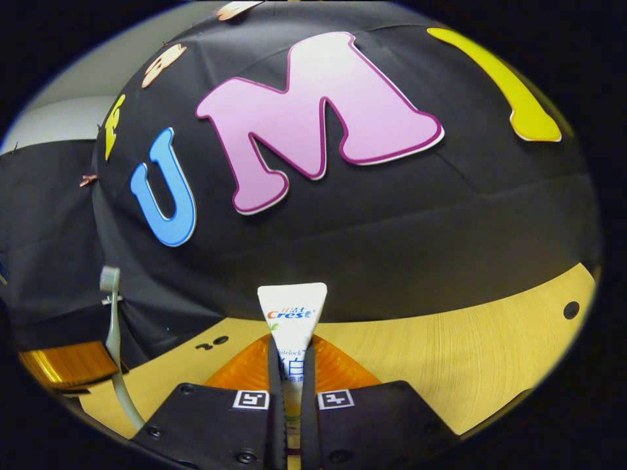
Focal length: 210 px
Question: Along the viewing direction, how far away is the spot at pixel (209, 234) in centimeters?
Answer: 44.5 centimetres

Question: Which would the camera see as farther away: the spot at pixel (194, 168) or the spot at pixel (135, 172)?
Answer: The spot at pixel (135, 172)

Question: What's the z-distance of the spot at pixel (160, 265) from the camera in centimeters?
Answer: 59.5 centimetres

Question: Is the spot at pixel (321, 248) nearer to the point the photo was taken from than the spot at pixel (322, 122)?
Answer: No

